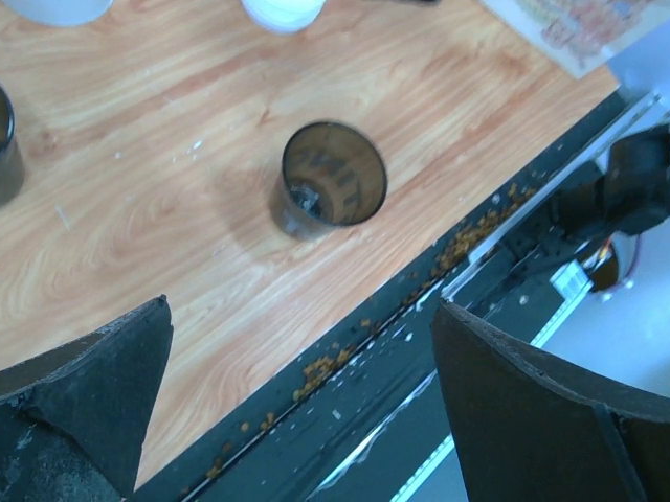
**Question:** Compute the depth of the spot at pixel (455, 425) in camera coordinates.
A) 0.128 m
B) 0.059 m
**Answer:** A) 0.128 m

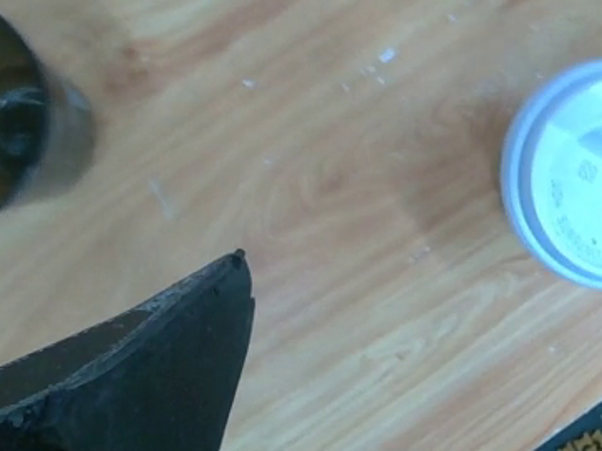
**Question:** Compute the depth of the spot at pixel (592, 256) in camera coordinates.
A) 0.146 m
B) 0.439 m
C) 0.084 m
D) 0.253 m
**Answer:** D) 0.253 m

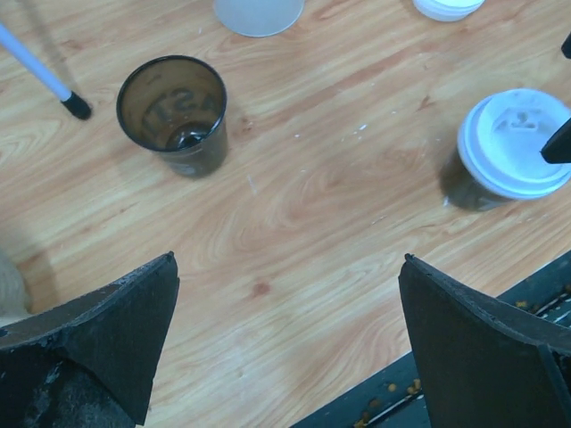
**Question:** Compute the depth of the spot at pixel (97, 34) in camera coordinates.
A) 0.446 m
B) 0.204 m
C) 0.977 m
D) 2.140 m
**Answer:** A) 0.446 m

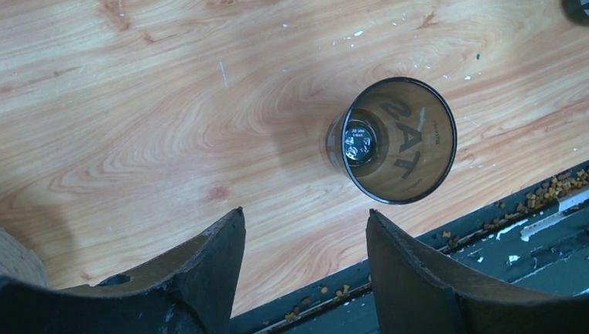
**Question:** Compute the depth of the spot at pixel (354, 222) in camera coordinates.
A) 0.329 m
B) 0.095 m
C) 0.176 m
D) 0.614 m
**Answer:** A) 0.329 m

